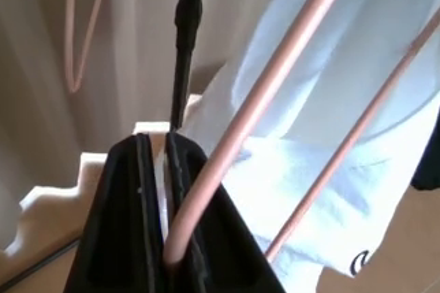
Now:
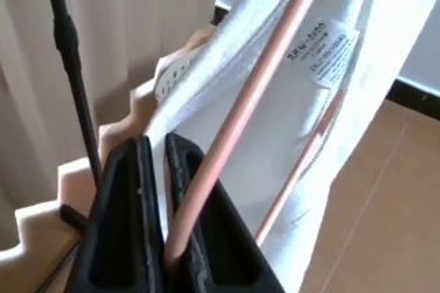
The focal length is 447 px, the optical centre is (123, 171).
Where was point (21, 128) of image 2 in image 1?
[112, 78]
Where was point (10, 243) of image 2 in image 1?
[67, 182]
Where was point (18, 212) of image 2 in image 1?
[84, 156]
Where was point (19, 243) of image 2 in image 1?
[76, 185]
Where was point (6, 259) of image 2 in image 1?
[59, 196]
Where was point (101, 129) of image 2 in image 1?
[192, 99]
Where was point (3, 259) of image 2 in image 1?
[56, 195]
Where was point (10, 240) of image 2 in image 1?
[68, 179]
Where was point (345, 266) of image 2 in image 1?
out of view
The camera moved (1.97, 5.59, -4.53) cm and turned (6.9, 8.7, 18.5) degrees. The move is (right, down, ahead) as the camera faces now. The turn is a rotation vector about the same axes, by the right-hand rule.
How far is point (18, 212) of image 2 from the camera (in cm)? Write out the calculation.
Same point in image 1: (84, 156)
Lens distortion: small
Corrected for the turn = (84, 156) rotated by (-6.9, -8.7, -18.5) degrees = (21, 234)
Parallax in y = 234 - 212 = 22 px
Pixels from centre = 234 - 171 = 63 px
Depth = (focal length * move down - pixels from centre * move ahead) / parallax = (447 * 5.59 - 63 * (-4.53)) / 22 = (2498.73 - (-285.39)) / 22 = 2784.12 / 22 = 126.6 cm
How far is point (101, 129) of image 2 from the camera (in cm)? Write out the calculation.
Same point in image 1: (192, 99)
Lens distortion: small
Corrected for the turn = (192, 99) rotated by (-6.9, -8.7, -18.5) degrees = (107, 146)
Parallax in y = 146 - 129 = 17 px
Pixels from centre = 146 - 171 = -25 px
Depth = (focal length * move down - pixels from centre * move ahead) / parallax = (447 * 5.59 - (-25) * (-4.53)) / 17 = (2498.73 - 113.25) / 17 = 2385.48 / 17 = 140.3 cm
